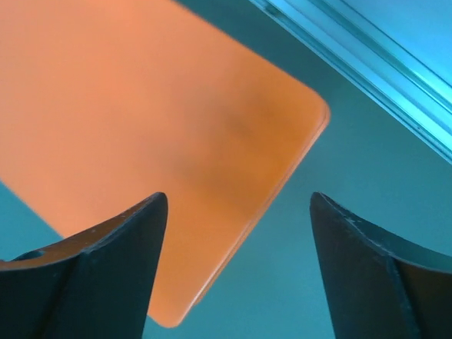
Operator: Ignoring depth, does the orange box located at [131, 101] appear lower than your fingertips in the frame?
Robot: No.
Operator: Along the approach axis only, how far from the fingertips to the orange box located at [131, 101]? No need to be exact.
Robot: 9 cm.
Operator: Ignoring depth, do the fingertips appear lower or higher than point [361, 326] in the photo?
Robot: Higher.
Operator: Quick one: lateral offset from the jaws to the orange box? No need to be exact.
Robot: Left: 8 cm.
